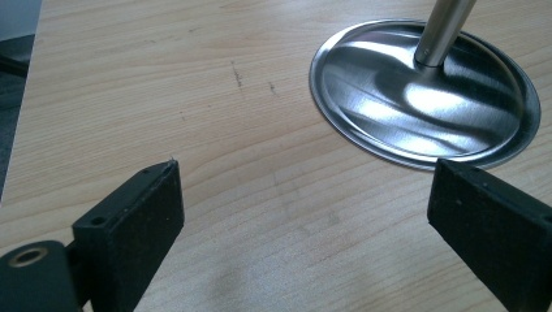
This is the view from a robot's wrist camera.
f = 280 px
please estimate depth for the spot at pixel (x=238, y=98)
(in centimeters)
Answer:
approx. 19.4 centimeters
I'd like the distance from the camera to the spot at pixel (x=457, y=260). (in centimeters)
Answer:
approx. 13.0 centimeters
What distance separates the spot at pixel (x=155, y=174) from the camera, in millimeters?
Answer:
approx. 81 millimeters
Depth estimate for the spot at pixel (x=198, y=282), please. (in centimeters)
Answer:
approx. 13.0 centimeters
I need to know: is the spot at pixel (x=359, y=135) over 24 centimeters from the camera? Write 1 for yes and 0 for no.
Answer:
0
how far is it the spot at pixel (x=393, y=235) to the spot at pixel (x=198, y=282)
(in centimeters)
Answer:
approx. 9.6 centimeters
